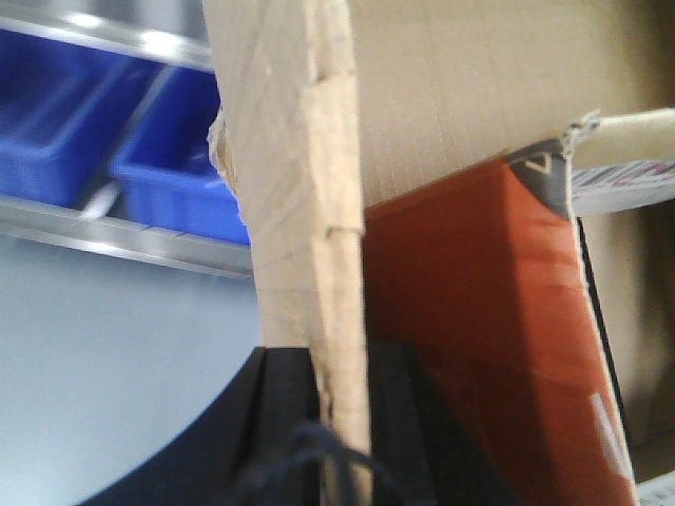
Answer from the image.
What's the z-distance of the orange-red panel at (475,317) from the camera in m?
0.122
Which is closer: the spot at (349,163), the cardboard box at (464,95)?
spot at (349,163)
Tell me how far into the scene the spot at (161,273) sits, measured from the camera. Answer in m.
1.015
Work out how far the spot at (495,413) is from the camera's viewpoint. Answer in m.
0.130
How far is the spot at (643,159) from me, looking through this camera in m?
0.140
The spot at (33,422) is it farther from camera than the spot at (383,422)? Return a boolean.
true
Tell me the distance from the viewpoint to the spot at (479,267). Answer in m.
0.117
